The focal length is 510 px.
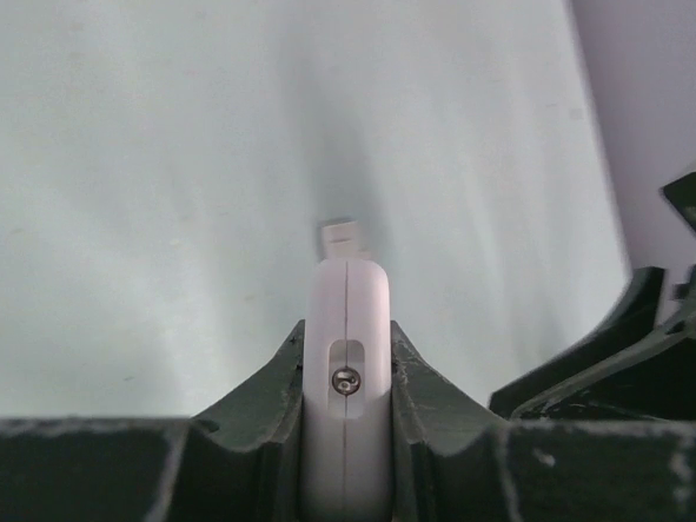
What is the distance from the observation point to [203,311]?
27.0 centimetres

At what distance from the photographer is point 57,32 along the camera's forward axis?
0.239 meters

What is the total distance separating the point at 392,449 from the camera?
93mm

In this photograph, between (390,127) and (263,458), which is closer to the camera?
(263,458)

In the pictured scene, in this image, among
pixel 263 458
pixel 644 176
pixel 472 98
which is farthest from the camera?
pixel 644 176

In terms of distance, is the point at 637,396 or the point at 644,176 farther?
the point at 644,176

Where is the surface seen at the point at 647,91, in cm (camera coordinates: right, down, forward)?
(40.8, -23.1, 68.1)

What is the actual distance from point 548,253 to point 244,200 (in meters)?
0.366

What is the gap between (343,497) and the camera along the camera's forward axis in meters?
0.083

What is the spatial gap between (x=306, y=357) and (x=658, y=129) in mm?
757

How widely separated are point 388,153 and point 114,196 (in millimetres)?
206

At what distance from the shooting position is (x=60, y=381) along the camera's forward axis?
0.726 feet

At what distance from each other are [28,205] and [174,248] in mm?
67

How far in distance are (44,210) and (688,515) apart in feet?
0.830

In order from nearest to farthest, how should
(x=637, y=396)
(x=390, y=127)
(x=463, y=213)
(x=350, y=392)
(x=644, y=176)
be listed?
(x=350, y=392), (x=637, y=396), (x=390, y=127), (x=463, y=213), (x=644, y=176)

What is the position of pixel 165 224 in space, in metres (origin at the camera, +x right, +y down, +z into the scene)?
(-0.094, -0.019, 0.262)

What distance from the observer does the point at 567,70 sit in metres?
0.629

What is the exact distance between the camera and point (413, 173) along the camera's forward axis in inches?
15.87

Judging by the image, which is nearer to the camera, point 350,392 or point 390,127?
point 350,392

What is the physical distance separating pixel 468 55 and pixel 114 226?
370 millimetres

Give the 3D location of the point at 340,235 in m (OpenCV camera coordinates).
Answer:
(-0.005, -0.017, 0.341)

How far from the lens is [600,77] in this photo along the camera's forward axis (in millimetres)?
716

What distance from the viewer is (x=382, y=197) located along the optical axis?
0.374 meters
